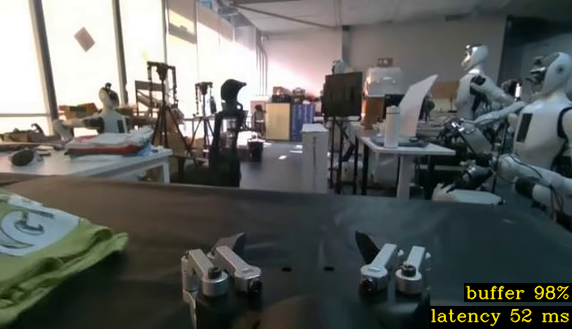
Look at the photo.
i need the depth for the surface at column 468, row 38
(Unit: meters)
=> 6.76
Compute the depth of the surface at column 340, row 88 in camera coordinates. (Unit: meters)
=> 2.27
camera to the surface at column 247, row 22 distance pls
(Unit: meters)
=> 7.04
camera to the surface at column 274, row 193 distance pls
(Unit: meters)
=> 0.69
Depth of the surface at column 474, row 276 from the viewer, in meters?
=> 0.37
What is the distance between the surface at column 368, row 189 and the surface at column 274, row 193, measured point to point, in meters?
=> 3.04
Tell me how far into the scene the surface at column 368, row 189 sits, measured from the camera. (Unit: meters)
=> 3.54
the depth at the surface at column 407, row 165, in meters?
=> 1.48
